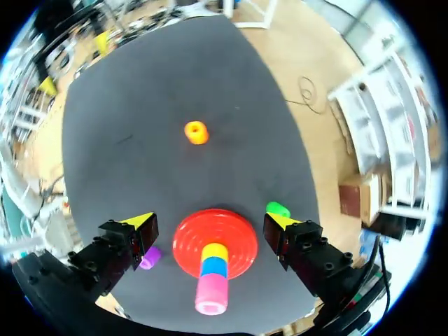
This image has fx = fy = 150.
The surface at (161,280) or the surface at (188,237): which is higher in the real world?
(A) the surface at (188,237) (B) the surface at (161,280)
A
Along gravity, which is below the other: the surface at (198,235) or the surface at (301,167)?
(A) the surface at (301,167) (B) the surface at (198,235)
A
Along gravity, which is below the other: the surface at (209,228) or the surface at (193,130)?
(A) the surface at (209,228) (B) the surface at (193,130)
A
